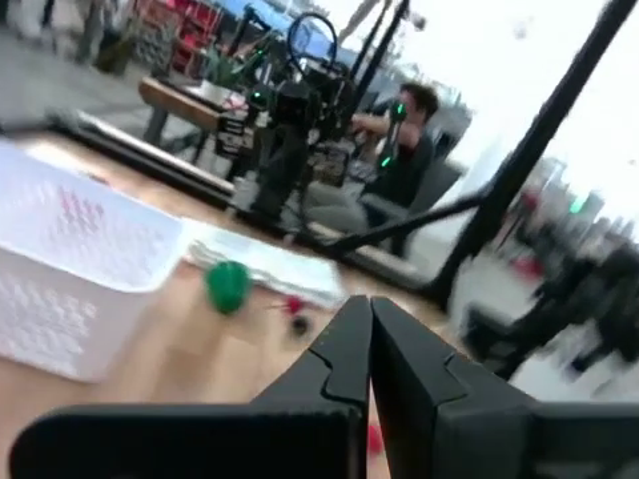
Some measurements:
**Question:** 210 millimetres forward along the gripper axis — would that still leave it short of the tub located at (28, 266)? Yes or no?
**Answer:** no

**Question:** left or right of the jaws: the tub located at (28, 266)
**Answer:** left

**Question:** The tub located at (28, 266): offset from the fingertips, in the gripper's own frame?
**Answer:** 188 millimetres to the left / 41 millimetres down / 129 millimetres forward

